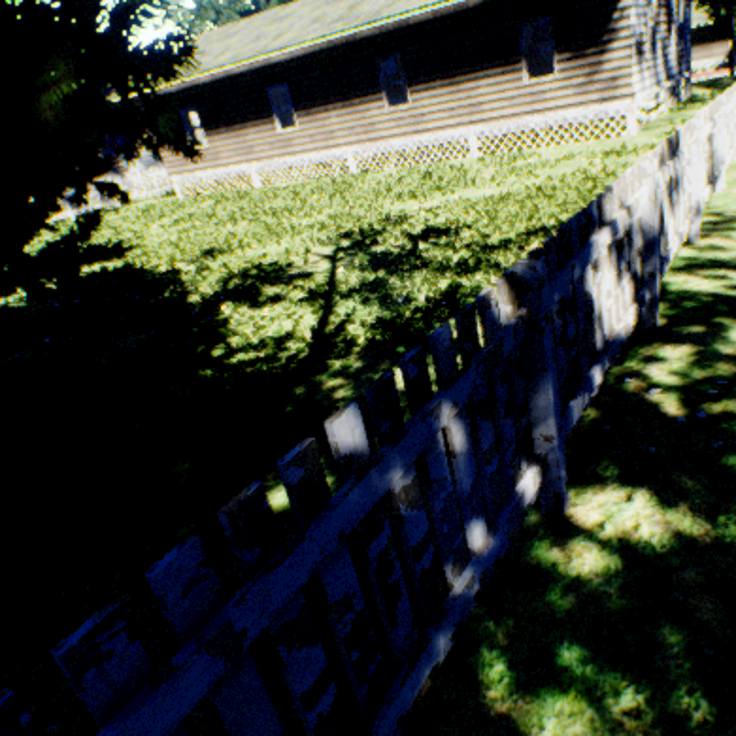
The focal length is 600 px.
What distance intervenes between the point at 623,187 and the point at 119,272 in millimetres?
12004

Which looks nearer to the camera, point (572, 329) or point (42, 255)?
point (42, 255)

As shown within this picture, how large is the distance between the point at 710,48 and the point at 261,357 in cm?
7282

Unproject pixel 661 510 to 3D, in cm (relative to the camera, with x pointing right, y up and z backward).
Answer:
(157, -77, -309)

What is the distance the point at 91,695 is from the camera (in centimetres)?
119

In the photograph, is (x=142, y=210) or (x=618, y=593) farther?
(x=142, y=210)

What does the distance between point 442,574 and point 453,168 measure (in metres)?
16.8

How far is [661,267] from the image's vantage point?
538cm

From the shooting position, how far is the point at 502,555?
9.18 ft

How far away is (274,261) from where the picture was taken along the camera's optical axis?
1127cm

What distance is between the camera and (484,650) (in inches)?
102

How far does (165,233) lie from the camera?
60.9 feet

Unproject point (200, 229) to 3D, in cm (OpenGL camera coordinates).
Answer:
(-453, 379, -1716)

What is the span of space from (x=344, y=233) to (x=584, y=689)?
36.1 feet

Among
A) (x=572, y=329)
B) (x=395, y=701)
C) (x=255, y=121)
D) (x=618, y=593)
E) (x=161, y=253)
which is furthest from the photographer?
(x=255, y=121)

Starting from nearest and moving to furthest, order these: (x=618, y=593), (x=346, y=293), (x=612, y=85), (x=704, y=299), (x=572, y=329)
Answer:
(x=618, y=593) → (x=572, y=329) → (x=704, y=299) → (x=346, y=293) → (x=612, y=85)

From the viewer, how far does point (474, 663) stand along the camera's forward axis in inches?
100

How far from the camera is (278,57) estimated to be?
878 inches

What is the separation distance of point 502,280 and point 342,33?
19313mm

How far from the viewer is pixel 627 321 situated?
441 centimetres

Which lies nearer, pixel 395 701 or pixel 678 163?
pixel 395 701

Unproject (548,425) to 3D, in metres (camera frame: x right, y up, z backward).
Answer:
(0.93, -0.30, -3.02)

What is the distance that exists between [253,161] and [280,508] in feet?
76.9
